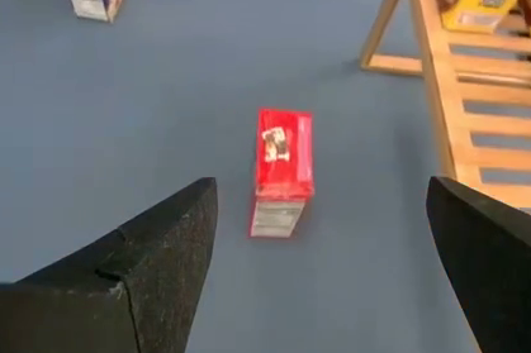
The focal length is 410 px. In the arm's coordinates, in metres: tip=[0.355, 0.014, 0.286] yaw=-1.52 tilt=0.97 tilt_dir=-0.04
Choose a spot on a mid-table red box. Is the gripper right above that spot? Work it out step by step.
Mid-table red box: pixel (280, 172)
Where the gripper would land: (261, 342)
Gap right in the picture ≈ 0.002 m
Gap up in the picture ≈ 0.094 m
Picture right, in the arm's axes = (cos(yaw), sin(yaw)) = (cos(-1.52), sin(-1.52)) = (0.051, -0.999)
Picture up, in the arm's axes = (-sin(yaw), cos(yaw)) = (0.999, 0.051)
Move = gap right × picture right + gap up × picture up = 0.002 × (0.051, -0.999) + 0.094 × (0.999, 0.051) = (0.094, 0.003) m
Goal = tip + move = (0.355, 0.014) + (0.094, 0.003) = (0.449, 0.017) m
Length of the move = √(0.094² + 0.003²) = 0.094 m
Lined up (within 0.02 m)? 0.094 ≥ 0.02, so no
